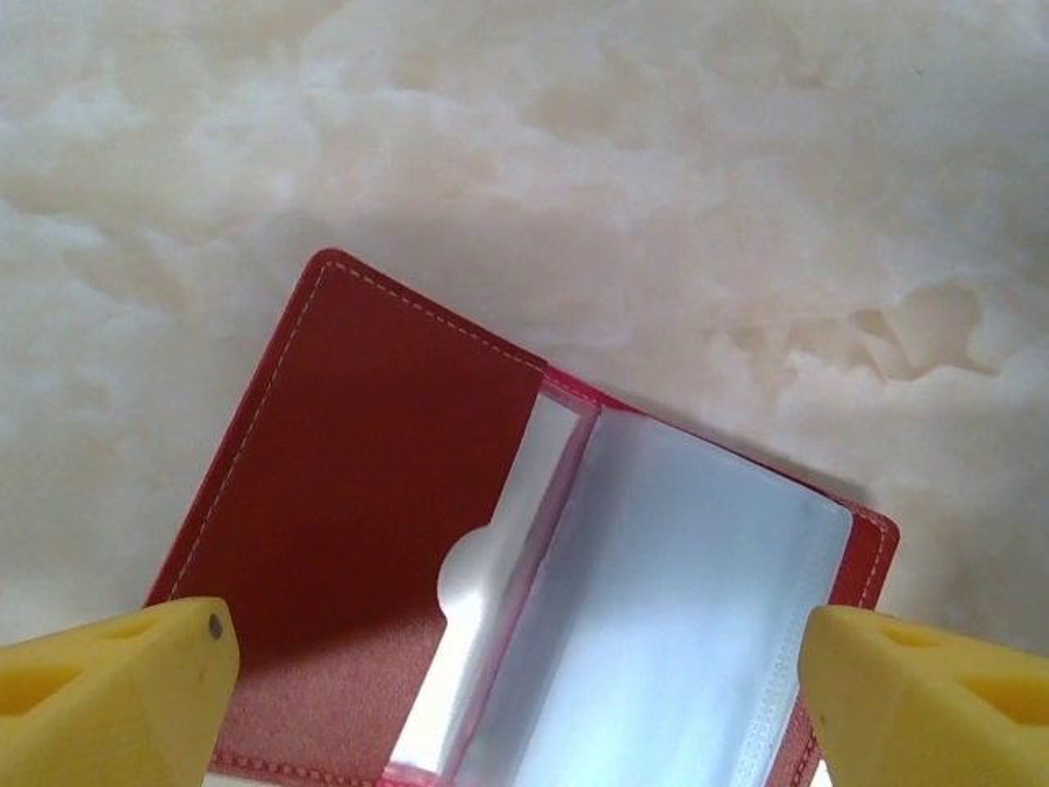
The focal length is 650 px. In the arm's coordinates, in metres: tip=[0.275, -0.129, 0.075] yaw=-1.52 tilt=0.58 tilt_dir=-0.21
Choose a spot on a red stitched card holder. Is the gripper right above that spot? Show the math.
Red stitched card holder: pixel (369, 446)
Going straight down, the gripper lands at: (478, 572)
Gap right in the picture ~ -0.025 m
Gap up in the picture ~ 0.029 m
Picture right, in the arm's axes = (cos(yaw), sin(yaw)) = (cos(-1.52), sin(-1.52)) = (0.051, -0.999)
Picture up, in the arm's axes = (-sin(yaw), cos(yaw)) = (0.999, 0.051)
Move = gap right * picture right + gap up * picture up = -0.025 * (0.051, -0.999) + 0.029 * (0.999, 0.051) = (0.028, 0.026) m
Target = tip + move = (0.275, -0.129) + (0.028, 0.026) = (0.303, -0.103) m
Length of the move = sqrt(0.028**2 + 0.026**2) = 0.038 m
Lined up (within 0.02 m)? 0.038 >= 0.02, so no
